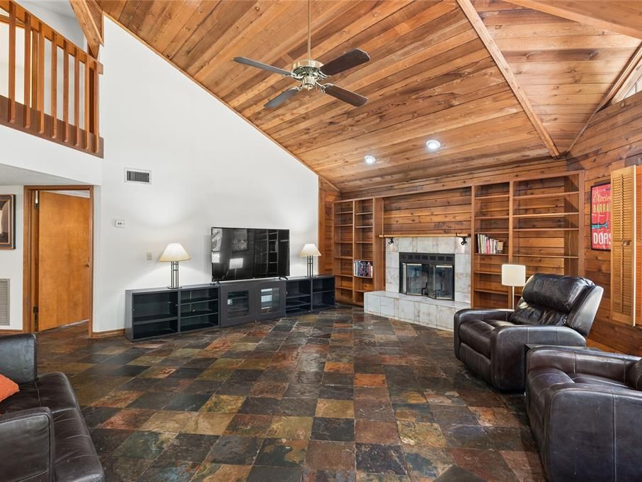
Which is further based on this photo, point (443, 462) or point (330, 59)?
point (330, 59)

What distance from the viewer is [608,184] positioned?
381cm

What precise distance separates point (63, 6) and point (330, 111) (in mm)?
4128

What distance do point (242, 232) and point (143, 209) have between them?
58.7 inches

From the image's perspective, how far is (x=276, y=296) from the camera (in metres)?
6.01

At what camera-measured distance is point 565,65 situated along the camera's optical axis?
3.29 m

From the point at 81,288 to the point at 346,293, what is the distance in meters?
4.80

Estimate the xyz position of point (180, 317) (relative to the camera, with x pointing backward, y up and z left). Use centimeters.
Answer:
(-489, -111, 202)

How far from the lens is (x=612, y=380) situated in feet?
7.60

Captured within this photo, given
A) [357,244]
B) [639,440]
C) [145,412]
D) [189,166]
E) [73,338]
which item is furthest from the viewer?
[357,244]

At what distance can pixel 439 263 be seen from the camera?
5.72 metres

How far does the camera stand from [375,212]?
6599 millimetres

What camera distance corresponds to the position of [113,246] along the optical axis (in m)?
4.65

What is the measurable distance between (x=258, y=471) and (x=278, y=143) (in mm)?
5491

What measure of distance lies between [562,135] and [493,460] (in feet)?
12.6

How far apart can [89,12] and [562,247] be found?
6.85 meters

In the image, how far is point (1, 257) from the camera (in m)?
4.61

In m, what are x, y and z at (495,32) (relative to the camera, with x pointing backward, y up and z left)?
(-3.07, 1.87, -1.56)

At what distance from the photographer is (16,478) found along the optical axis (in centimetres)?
126

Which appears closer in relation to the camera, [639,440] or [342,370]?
[639,440]

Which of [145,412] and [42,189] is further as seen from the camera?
[42,189]

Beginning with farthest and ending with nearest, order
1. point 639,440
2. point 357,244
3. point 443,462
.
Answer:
point 357,244, point 443,462, point 639,440

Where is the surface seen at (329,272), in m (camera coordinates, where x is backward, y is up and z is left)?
(-7.40, -0.69, -0.18)
